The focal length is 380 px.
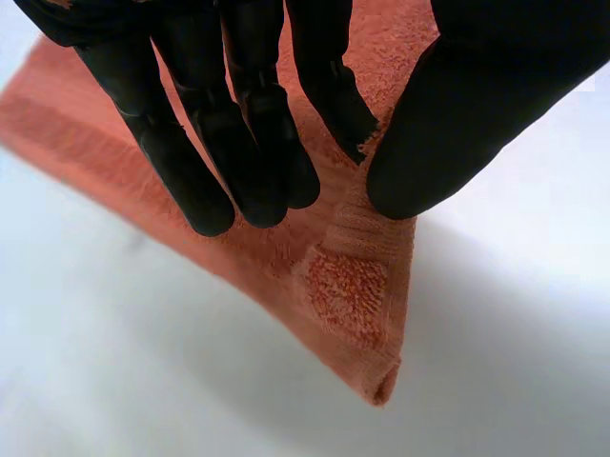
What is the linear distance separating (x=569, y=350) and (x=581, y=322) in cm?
1.5

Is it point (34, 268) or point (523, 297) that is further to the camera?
point (34, 268)

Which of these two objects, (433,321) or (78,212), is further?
(78,212)

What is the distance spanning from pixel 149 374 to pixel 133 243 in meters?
0.081

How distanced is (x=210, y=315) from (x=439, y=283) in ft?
0.419

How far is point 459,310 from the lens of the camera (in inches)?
7.32

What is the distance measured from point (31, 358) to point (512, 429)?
273 millimetres

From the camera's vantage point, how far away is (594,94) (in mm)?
198

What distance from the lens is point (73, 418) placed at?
216 mm

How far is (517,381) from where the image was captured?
0.173 m

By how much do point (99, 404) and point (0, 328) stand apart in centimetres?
9.1

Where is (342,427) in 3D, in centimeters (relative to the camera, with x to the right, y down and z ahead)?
(1.8, 9.8, 18.5)

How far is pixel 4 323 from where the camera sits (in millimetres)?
242

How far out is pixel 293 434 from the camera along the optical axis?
7.42 inches

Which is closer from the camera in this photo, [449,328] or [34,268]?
[449,328]

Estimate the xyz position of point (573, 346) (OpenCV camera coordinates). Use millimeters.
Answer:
(124, 53, 172)

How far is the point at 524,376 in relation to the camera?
0.567 ft

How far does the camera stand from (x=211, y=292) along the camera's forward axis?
0.718 feet

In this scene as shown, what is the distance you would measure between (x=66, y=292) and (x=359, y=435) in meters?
0.199

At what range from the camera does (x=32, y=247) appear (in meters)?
0.255

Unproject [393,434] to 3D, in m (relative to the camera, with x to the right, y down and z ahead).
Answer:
(0.042, 0.098, 0.178)
